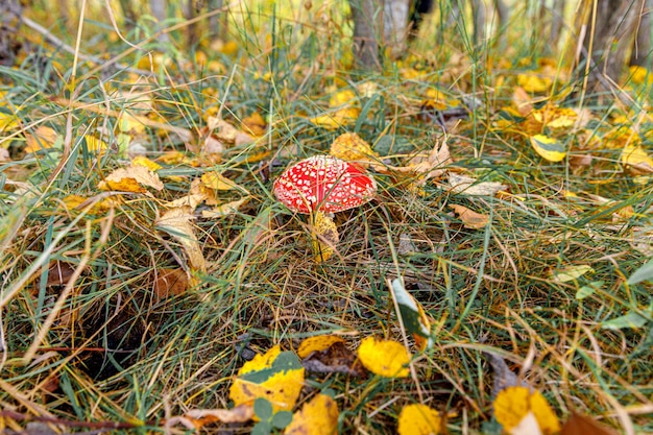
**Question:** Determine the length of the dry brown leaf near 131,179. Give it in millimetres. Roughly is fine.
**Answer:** About 58 mm.

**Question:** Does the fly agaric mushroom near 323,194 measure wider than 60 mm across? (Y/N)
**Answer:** Y.

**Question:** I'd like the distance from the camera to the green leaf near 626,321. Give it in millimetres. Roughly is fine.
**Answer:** About 480 mm.

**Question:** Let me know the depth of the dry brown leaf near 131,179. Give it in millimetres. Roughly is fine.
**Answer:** About 600 mm.

